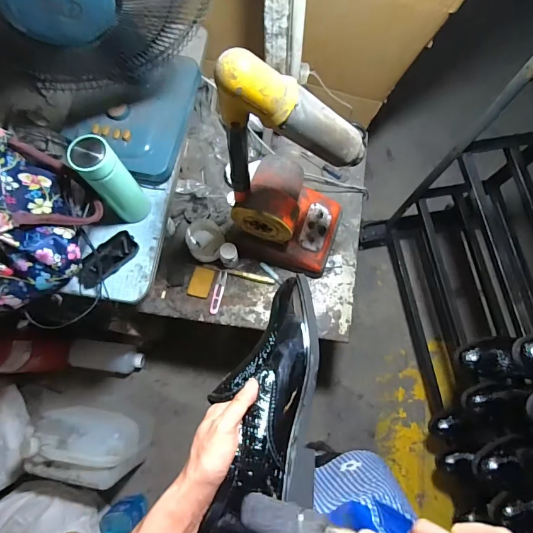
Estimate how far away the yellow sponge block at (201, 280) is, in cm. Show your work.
Edge pixels: (205, 267), (196, 297)
True size ≈ 7.6 cm
Size in pixels = √((205 − 196)² + (297 − 267)²) = 31 px
Focal length ≈ 360 px
Distance from the camera = focal length × true size ÷ size in pixels = 360 × 7.6 ÷ 31 = 88.3 cm
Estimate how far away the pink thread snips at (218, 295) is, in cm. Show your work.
Edge pixels: (223, 270), (212, 314)
True size ≈ 11.0 cm
Size in pixels = √((223 − 212)² + (314 − 270)²) = 45 px
Distance from the camera = focal length × true size ÷ size in pixels = 360 × 11.0 ÷ 45 = 88.0 cm
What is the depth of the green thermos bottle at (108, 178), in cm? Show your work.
Edge pixels: (73, 140), (147, 216)
True size ≈ 18.3 cm
Size in pixels = √((147 − 73)² + (216 − 140)²) = 106 px
Distance from the camera = focal length × true size ÷ size in pixels = 360 × 18.3 ÷ 106 = 62.2 cm
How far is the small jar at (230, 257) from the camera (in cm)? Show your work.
Edge pixels: (228, 242), (228, 268)
True size ≈ 6.2 cm
Size in pixels = 268 − 242 = 26 px
Distance from the camera = focal length × true size ÷ size in pixels = 360 × 6.2 ÷ 26 = 85.8 cm
